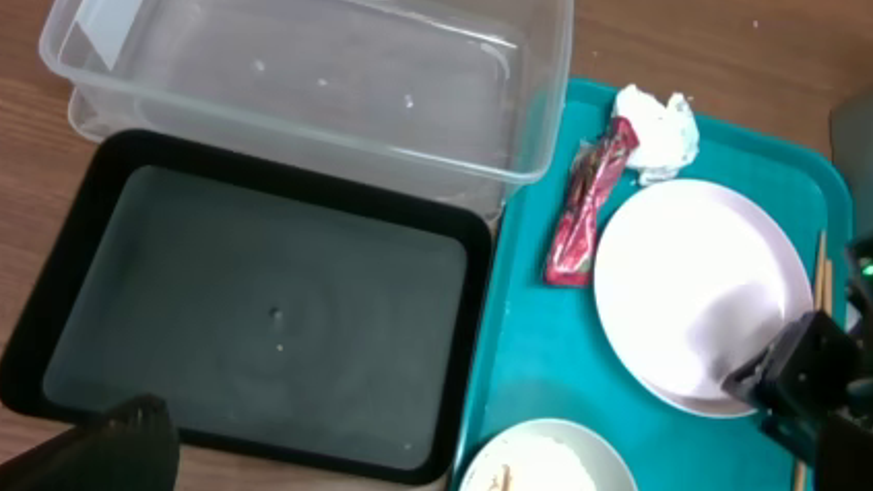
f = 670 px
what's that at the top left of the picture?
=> it's a clear plastic bin.
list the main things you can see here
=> clear bin, black tray, teal tray, white plate, bowl, red wrapper, crumpled tissue, chopsticks, parts of a gripper
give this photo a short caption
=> used dishes and bins on a wooden table
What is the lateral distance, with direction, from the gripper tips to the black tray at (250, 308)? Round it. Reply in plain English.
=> Relative to the jaws, the side-to-side position of the black tray at (250, 308) is 17 cm to the left.
